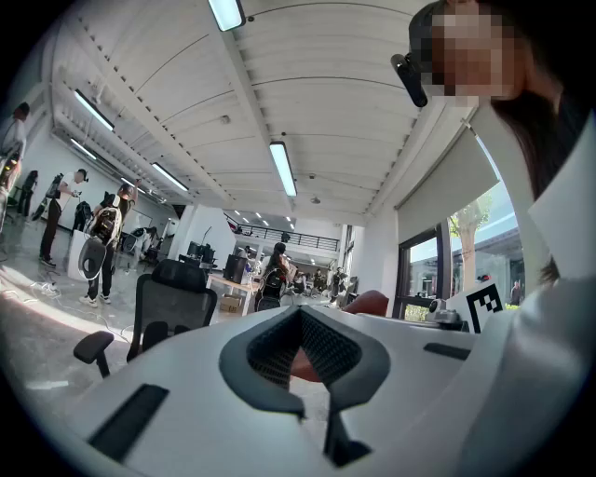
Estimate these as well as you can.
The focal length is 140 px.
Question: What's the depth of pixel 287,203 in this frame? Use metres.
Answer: 3.528 metres

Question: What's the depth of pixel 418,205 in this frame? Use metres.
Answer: 1.700 metres

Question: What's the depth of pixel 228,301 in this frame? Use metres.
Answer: 2.942 metres

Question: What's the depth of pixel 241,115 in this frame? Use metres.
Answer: 1.527 metres

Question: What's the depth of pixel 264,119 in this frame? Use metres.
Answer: 1.587 metres

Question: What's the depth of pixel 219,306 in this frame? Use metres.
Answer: 2.992 metres

